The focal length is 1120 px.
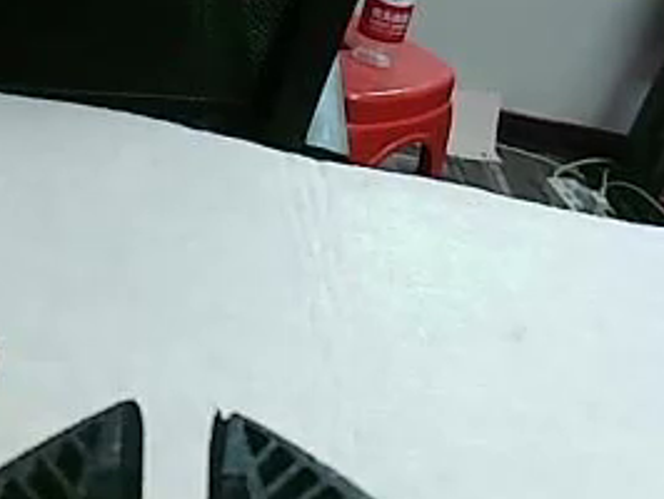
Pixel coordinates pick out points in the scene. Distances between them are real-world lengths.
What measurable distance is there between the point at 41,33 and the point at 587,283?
14.30 inches

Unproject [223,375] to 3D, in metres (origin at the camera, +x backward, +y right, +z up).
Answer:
(-0.351, -0.034, -0.040)

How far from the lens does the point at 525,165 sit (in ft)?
7.607

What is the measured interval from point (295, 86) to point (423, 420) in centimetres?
37.8

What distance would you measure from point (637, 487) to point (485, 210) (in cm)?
15.5

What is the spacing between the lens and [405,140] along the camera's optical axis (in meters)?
1.667

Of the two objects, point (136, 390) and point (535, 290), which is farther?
point (535, 290)

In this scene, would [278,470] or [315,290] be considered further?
[315,290]

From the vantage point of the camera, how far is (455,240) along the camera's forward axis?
46.2 cm

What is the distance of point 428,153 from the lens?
171.2 cm

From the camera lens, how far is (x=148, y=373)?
34.1 centimetres

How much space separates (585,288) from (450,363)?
0.093 m

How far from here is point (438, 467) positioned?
1.137ft

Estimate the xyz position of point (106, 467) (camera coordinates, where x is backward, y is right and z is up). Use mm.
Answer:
(-120, -24, -24)

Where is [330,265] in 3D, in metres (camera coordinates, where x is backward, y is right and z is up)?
(-0.420, -0.001, -0.006)

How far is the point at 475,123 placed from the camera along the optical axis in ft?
7.577

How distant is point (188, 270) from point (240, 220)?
0.043 meters

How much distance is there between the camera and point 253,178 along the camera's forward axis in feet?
1.492

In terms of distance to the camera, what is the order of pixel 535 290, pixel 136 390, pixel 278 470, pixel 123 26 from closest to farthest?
pixel 278 470, pixel 136 390, pixel 535 290, pixel 123 26

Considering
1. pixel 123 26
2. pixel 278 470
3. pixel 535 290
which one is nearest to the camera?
pixel 278 470

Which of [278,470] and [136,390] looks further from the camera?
[136,390]

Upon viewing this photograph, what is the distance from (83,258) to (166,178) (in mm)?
67

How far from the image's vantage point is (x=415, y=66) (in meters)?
1.684
